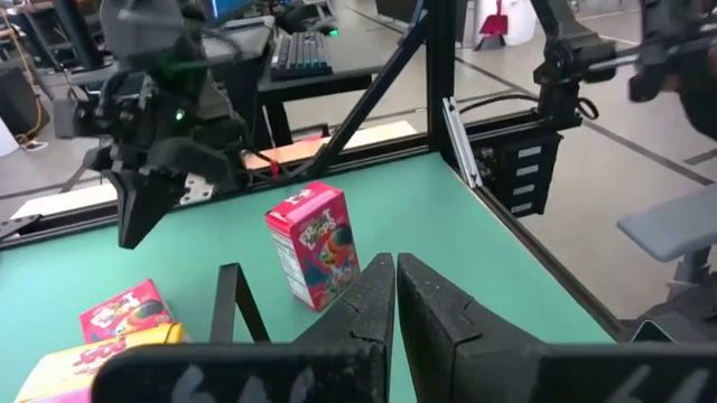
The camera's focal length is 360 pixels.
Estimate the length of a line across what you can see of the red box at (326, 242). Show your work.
Real size ≈ 8.0 cm
Opposite edges: (281, 259), (352, 233)
Apparent size = √((352 − 281)² + (259 − 233)²) = 76 px
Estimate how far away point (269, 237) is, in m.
0.50
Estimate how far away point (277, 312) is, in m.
0.40
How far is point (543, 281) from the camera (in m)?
0.39
